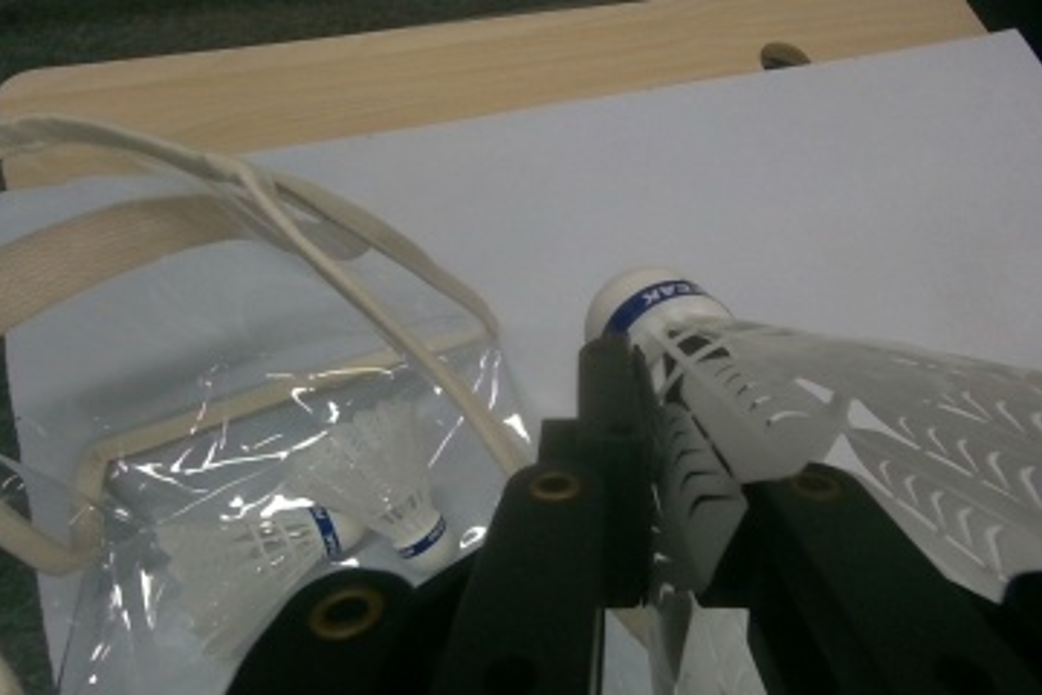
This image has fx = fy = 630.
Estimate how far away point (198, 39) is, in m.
1.134
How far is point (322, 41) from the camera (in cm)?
43.2
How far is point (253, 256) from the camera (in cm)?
35.1
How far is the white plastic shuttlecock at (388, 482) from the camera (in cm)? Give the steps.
Actual size ≈ 5.4 cm
Edges: (364, 522), (421, 431)
Size in the image = √((421 − 364)² + (522 − 431)²) = 107 px
Depth = focal length × actual size ÷ size in the image = 630 × 5.4 ÷ 107 = 31.8 cm
